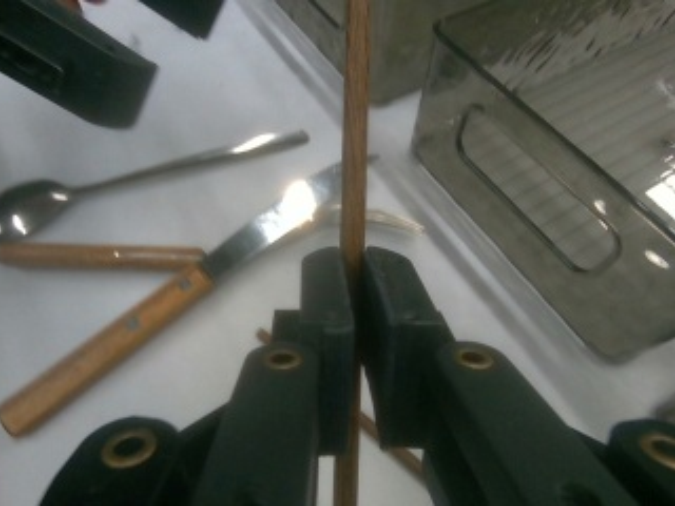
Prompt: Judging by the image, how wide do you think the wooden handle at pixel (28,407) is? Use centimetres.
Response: 1.5 cm

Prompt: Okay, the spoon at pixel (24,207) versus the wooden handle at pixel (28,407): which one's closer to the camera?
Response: The wooden handle

